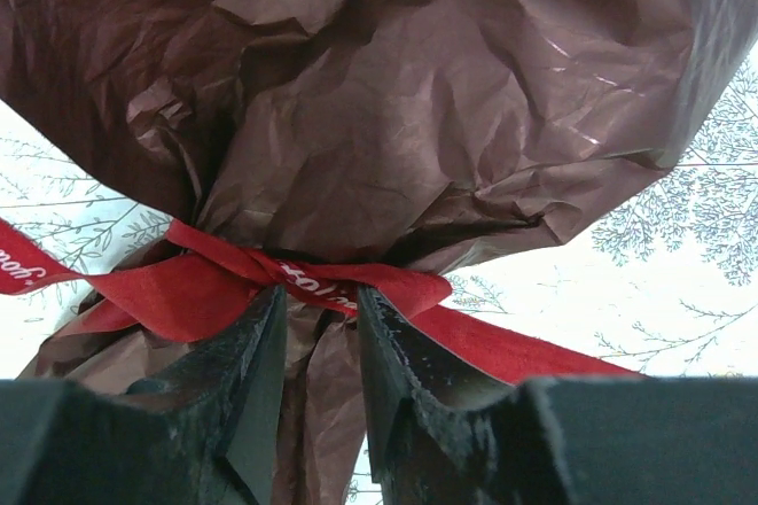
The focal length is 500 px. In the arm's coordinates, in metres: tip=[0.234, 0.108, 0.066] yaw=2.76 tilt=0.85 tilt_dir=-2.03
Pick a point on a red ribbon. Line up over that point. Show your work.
Red ribbon: pixel (185, 295)
Where the gripper would land: (319, 293)
Offset right in the picture ≈ -0.039 m
Offset up in the picture ≈ 0.001 m
Picture right, in the arm's axes = (cos(yaw), sin(yaw)) = (cos(2.76), sin(2.76)) = (-0.928, 0.372)
Picture up, in the arm's axes = (-sin(yaw), cos(yaw)) = (-0.372, -0.928)
Move = offset right × picture right + offset up × picture up = -0.039 × (-0.928, 0.372) + 0.001 × (-0.372, -0.928) = (0.036, -0.015) m
New position = tip + move = (0.234, 0.108) + (0.036, -0.015) = (0.270, 0.093) m
Distance to move = √(0.036² + (-0.015)²) = 0.039 m
Lined up to begin with (within 0.02 m)? 0.039 ≥ 0.02, so no
